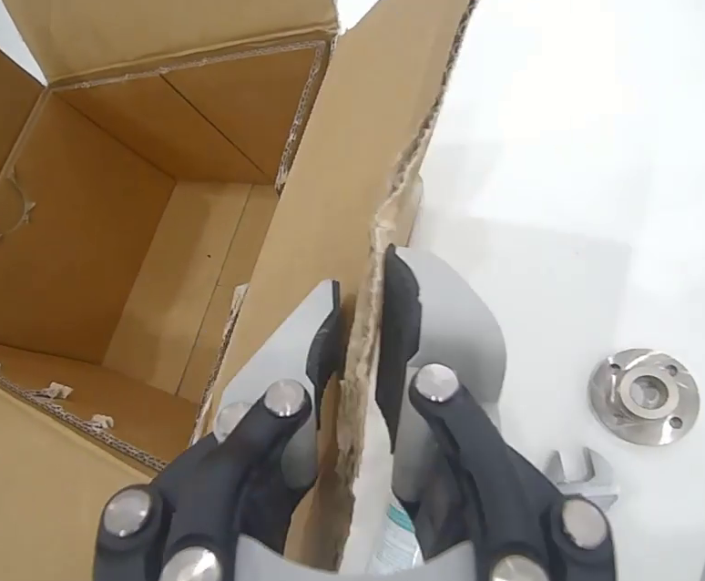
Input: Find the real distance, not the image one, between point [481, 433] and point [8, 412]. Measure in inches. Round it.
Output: roughly 11 inches
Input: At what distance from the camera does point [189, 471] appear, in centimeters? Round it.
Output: It's about 8 centimeters away.
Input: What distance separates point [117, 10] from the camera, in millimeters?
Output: Its depth is about 283 millimeters.
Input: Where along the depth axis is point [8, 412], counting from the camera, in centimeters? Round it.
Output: Depth: 25 centimeters.
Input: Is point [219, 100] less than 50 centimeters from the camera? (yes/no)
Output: Yes
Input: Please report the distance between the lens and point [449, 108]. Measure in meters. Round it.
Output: Maybe 0.38 meters.
